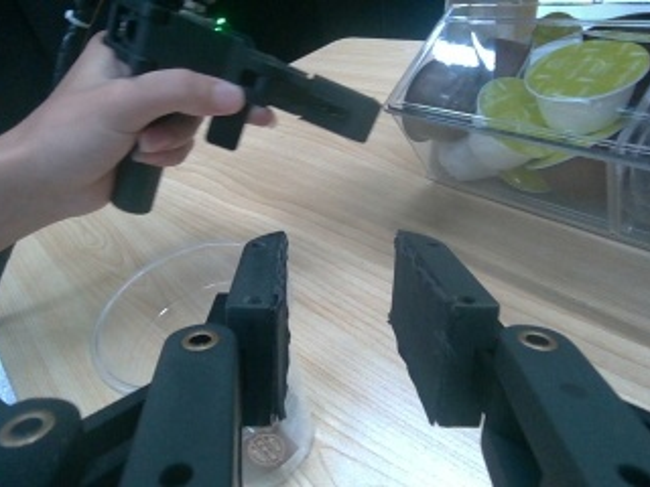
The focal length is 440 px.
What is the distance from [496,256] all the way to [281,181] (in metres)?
0.20

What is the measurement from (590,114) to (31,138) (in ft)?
0.89

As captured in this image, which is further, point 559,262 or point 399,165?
point 399,165

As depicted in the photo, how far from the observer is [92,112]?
0.652 feet

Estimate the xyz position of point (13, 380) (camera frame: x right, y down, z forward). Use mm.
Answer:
(-195, 86, 265)

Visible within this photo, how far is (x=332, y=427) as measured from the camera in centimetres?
20.6

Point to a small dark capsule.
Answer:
(265, 447)

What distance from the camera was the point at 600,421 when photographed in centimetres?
5.4

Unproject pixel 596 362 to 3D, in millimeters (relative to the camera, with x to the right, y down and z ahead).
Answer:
(125, 55, 208)

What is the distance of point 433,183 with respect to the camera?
34.3cm

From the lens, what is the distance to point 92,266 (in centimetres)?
34.4

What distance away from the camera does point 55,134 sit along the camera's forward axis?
0.20 metres

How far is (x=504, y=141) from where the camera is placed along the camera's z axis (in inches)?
9.25

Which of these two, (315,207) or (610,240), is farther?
(315,207)

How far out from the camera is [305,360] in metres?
0.24

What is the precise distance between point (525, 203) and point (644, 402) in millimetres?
136

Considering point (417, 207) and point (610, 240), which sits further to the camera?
point (417, 207)

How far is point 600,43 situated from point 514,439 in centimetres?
24.6
